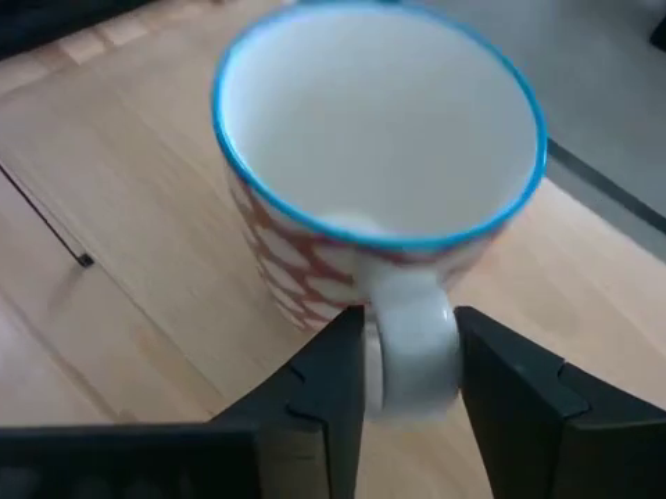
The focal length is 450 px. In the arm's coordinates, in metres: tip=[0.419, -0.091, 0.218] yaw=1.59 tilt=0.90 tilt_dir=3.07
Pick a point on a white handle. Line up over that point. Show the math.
White handle: at (403, 291)
Where the gripper would land: (422, 326)
Gap right in the image ~ -0.007 m
Gap up in the image ~ 0.003 m
Image right, in the arm's axes = (cos(yaw), sin(yaw)) = (cos(1.59), sin(1.59)) = (-0.019, 1.000)
Image up, in the arm's axes = (-sin(yaw), cos(yaw)) = (-1.000, -0.019)
Move = gap right * image right + gap up * image up = -0.007 * (-0.019, 1.000) + 0.003 * (-1.000, -0.019) = (-0.003, -0.007) m
New position = tip + move = (0.419, -0.091) + (-0.003, -0.007) = (0.416, -0.098) m
Length of the move = sqrt((-0.003)**2 + (-0.007)**2) = 0.008 m
Lined up before moving (within 0.02 m)? 0.008 < 0.02, so yes
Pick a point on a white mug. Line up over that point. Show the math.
White mug: at (378, 122)
Where the gripper would land: (422, 326)
Gap right in the image ~ -0.012 m
Gap up in the image ~ 0.066 m
Image right, in the arm's axes = (cos(yaw), sin(yaw)) = (cos(1.59), sin(1.59)) = (-0.019, 1.000)
Image up, in the arm's axes = (-sin(yaw), cos(yaw)) = (-1.000, -0.019)
Move = gap right * image right + gap up * image up = -0.012 * (-0.019, 1.000) + 0.066 * (-1.000, -0.019) = (-0.066, -0.013) m
New position = tip + move = (0.419, -0.091) + (-0.066, -0.013) = (0.353, -0.104) m
Length of the move = sqrt((-0.066)**2 + (-0.013)**2) = 0.067 m
Lined up before moving (within 0.02 m)? 0.067 >= 0.02, so no
